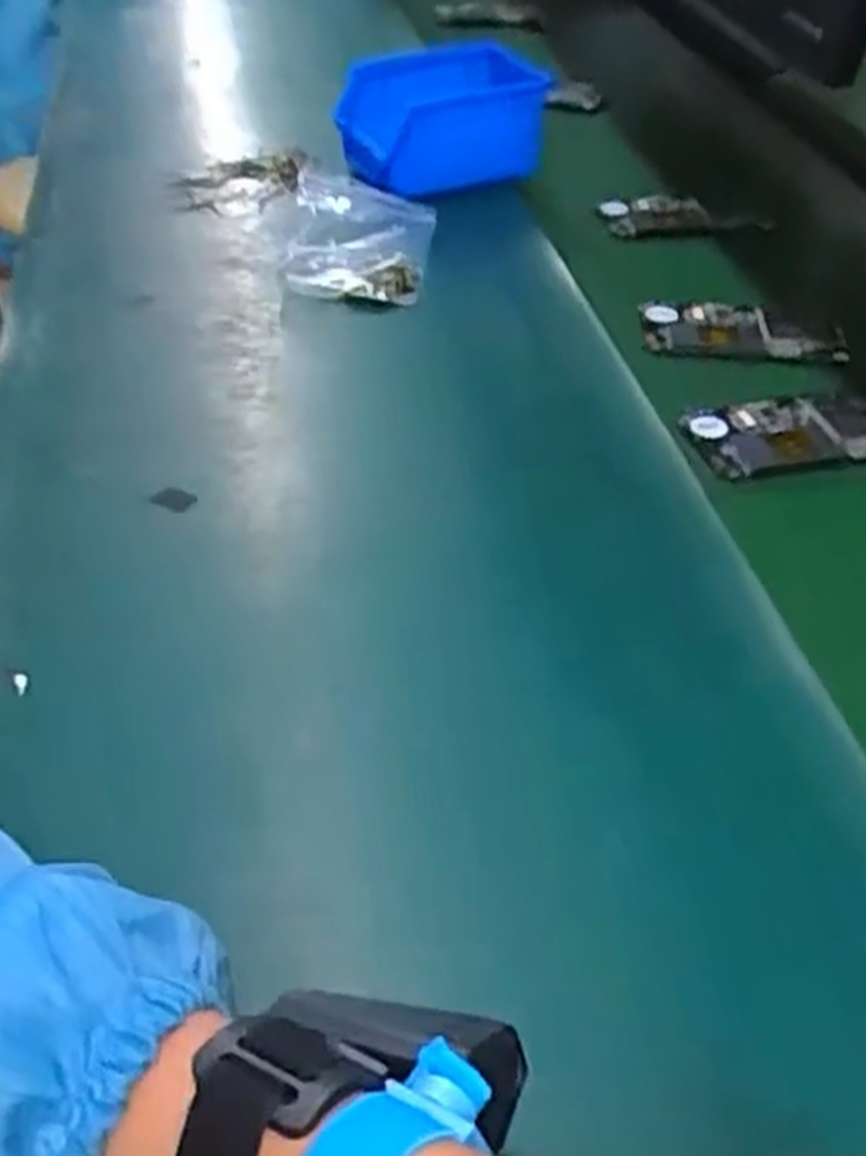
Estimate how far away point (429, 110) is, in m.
0.81
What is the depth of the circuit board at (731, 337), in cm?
72.2
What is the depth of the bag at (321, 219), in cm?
80.1
